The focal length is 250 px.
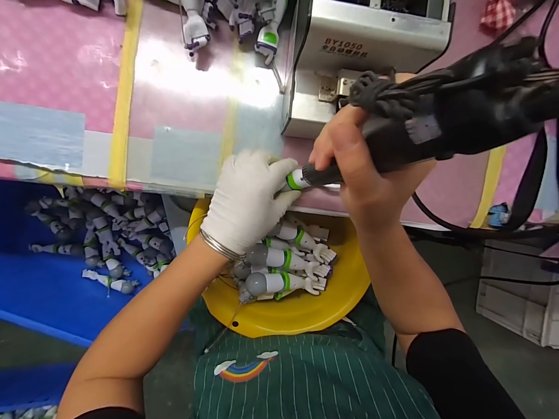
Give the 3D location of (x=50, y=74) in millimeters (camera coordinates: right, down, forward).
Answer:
(-278, -164, 305)

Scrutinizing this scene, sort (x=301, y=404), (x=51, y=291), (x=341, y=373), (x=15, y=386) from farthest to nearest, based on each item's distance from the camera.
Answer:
(x=15, y=386) > (x=51, y=291) > (x=341, y=373) > (x=301, y=404)

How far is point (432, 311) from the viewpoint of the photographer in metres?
0.280

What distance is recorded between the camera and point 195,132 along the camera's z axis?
0.332 metres

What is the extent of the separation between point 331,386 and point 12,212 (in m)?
0.905

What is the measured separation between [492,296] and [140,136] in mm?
1563

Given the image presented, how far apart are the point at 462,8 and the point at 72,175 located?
1.885ft

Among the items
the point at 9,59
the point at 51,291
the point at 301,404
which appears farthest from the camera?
the point at 51,291

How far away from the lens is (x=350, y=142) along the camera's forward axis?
0.479 ft

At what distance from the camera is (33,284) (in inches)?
25.11

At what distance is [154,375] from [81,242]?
1.625 ft

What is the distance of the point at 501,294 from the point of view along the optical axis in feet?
3.771

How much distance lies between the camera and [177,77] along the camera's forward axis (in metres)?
0.328

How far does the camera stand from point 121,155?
0.325m

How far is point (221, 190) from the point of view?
0.953ft

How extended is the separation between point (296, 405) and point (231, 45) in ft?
1.346

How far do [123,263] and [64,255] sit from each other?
157 millimetres

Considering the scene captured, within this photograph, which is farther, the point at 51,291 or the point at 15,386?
the point at 15,386

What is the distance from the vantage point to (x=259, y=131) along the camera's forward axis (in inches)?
13.45

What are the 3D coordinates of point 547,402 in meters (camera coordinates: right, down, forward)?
(1.406, 1.012, 1.315)

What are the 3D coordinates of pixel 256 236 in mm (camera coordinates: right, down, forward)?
(-27, 31, 291)

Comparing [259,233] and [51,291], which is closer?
[259,233]

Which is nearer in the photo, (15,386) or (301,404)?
(301,404)
